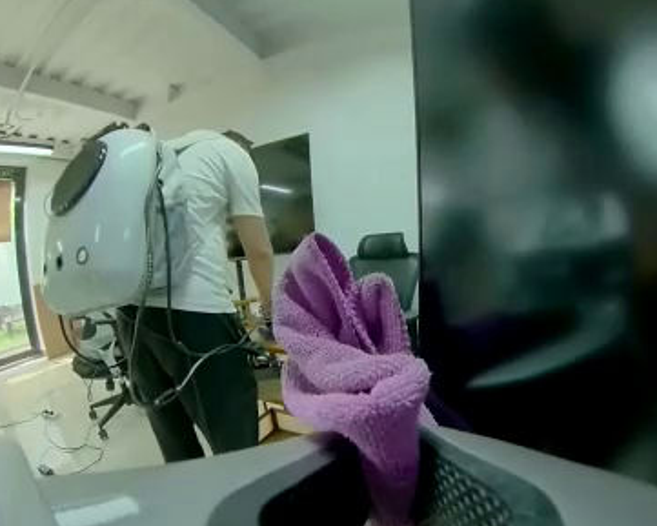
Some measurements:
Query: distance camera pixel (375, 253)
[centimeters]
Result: 170.4 cm
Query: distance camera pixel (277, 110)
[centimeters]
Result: 205.6 cm
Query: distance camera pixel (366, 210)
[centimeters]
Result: 180.0 cm
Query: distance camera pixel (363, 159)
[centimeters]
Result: 179.6 cm
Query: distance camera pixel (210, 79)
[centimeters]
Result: 238.0 cm
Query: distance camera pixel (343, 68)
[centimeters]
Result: 183.2 cm
